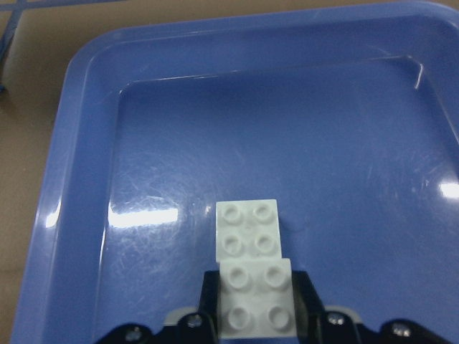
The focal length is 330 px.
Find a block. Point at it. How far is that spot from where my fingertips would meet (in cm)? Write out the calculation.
Where the fingertips would meet: pixel (255, 292), depth ≈ 16.0 cm
Block: pixel (247, 223), depth ≈ 16.7 cm
Forward = object depth - fingertip depth = 16.7 - 16.0 = 0.7 cm
Right of the fingertips ≈ -0.3 cm
Down from the fingertips ≈ -3.2 cm
Straight-line distance = sqrt(forward^2 + right^2 + down^2) = sqrt(0.7^2 + (-0.3)^2 + (-3.2)^2) = 3.3 cm
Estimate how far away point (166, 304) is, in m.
0.17
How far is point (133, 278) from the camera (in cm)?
18.0
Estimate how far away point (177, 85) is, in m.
0.24
